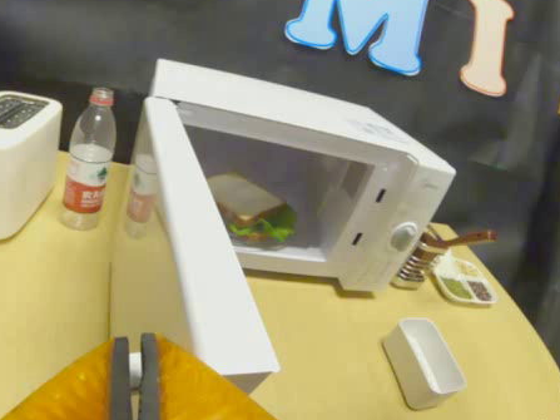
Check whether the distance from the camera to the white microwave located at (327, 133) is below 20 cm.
no
